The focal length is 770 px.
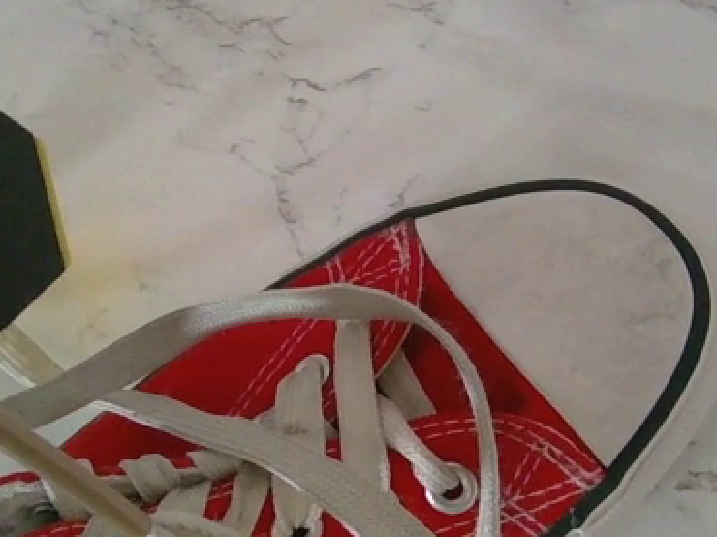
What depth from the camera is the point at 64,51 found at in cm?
26.7

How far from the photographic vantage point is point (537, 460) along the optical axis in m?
0.15

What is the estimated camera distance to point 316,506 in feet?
0.47

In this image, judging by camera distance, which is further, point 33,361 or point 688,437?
point 33,361

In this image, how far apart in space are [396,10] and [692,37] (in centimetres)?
8.7

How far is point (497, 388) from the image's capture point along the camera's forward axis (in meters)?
0.15

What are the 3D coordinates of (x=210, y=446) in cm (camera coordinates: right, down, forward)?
(-2.9, 3.5, 14.5)

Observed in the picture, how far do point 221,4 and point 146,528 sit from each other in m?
0.23

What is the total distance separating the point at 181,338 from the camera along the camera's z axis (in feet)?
0.56

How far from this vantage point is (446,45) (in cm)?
24.1

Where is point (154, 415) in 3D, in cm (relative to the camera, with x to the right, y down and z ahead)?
(-4.3, 3.1, 15.8)

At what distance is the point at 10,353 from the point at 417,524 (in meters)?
0.14

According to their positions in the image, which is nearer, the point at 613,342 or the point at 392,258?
the point at 613,342

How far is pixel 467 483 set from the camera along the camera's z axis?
147 millimetres

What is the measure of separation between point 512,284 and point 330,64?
0.12m

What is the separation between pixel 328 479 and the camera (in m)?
0.13

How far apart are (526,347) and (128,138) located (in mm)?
154

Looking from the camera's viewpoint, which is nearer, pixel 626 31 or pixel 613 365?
pixel 613 365

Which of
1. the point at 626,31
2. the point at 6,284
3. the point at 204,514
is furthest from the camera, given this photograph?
the point at 626,31

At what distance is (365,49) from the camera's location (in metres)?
0.24

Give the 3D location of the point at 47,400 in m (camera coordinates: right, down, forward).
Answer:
(-0.069, 0.029, 0.162)

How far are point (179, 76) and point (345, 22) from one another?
0.06 m

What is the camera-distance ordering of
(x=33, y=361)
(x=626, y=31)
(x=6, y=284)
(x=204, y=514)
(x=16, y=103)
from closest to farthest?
(x=204, y=514)
(x=6, y=284)
(x=33, y=361)
(x=626, y=31)
(x=16, y=103)
